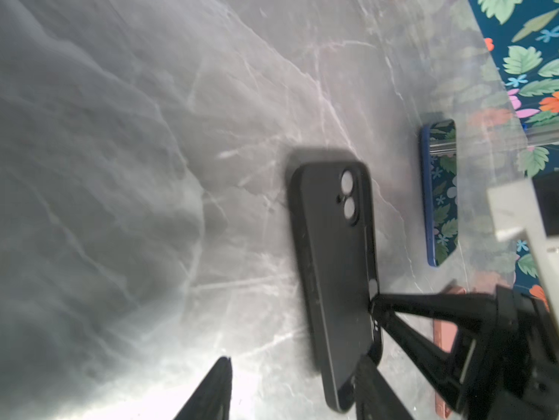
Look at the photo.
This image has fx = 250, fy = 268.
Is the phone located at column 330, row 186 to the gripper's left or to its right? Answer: right
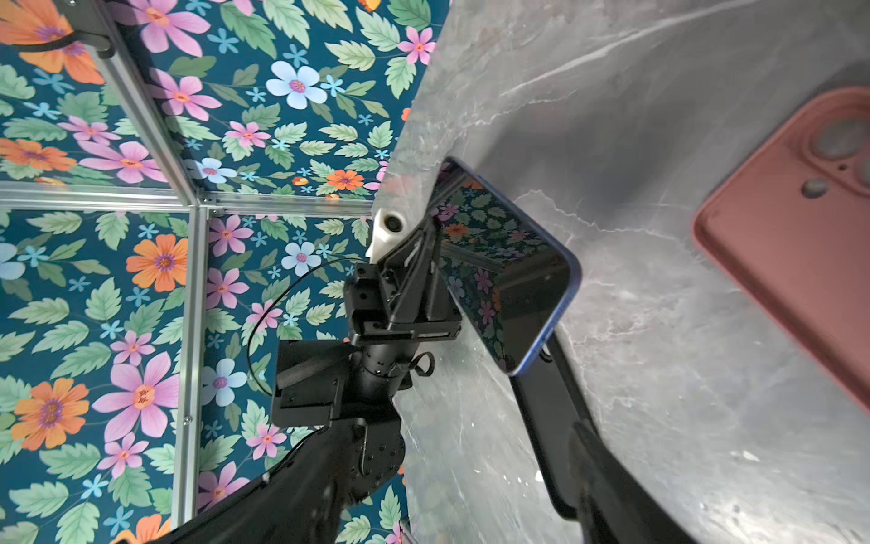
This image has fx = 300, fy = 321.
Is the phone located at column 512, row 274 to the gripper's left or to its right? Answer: right
